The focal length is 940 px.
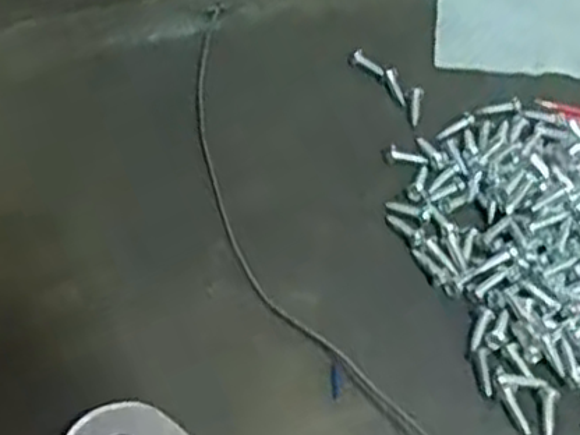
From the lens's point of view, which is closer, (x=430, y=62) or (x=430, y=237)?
(x=430, y=237)

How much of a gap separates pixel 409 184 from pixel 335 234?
30 mm

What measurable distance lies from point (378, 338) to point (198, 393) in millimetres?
53

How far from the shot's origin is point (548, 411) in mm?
246

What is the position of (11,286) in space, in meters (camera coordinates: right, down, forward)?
(-0.080, 0.020, 0.267)

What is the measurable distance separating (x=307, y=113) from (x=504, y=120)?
2.54 inches

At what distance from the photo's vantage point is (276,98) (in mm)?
319

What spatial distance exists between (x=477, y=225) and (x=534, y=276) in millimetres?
25

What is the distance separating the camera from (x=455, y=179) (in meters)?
0.292

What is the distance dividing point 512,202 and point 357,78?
74 mm

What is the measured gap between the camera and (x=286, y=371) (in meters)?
0.253

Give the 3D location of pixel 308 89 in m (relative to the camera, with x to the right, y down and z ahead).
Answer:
(0.006, -0.044, 0.322)

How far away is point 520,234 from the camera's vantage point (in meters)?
0.276

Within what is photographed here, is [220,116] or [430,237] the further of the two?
[220,116]

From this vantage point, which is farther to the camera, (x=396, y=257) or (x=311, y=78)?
(x=311, y=78)

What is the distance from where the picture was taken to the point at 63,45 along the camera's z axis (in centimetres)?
32.8

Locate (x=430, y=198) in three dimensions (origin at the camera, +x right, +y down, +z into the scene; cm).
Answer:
(4.3, -0.6, 28.8)

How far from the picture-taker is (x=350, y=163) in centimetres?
29.7

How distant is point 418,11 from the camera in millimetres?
347

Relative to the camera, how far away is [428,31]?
0.340 m
